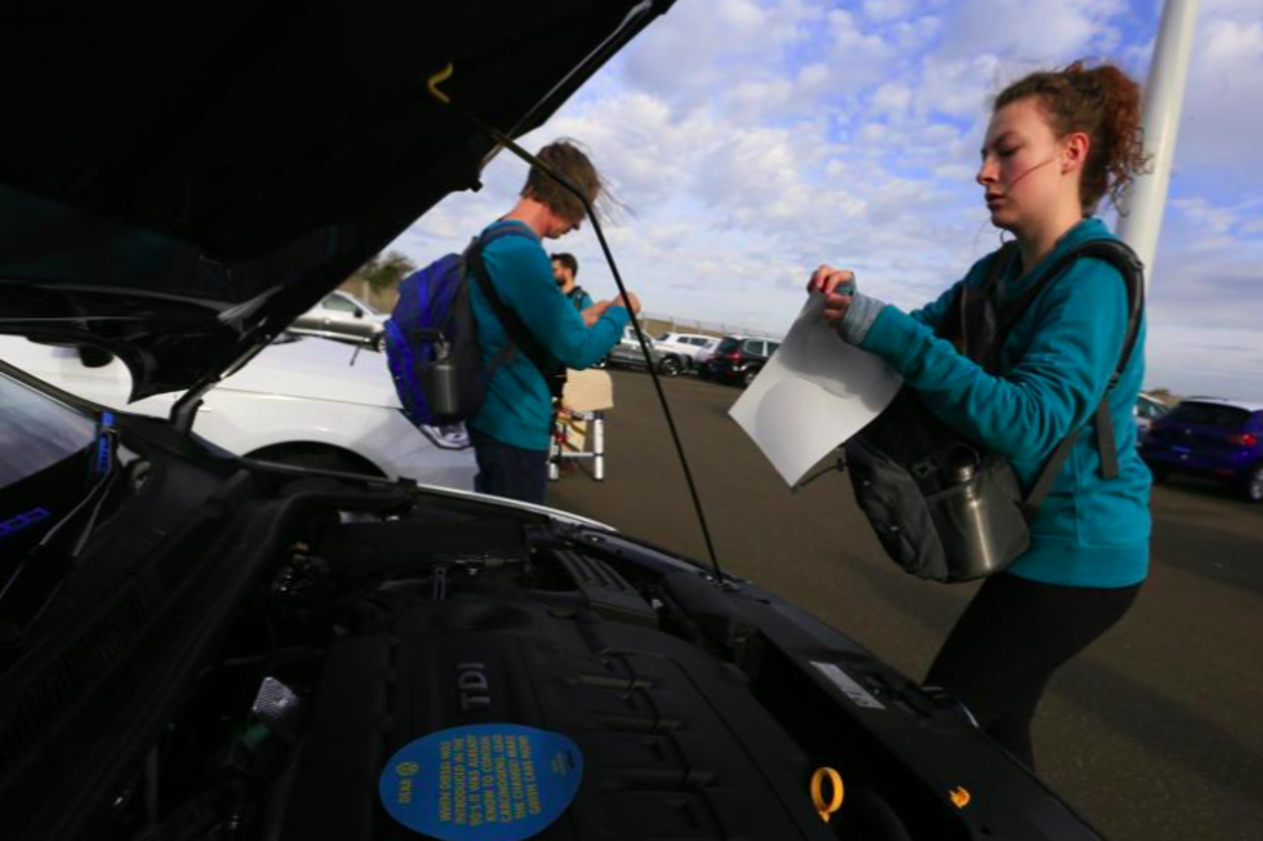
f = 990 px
Which is closer to the camera if you compare the blue backpack and the bag strap near (1131, 337)? Answer: bag strap
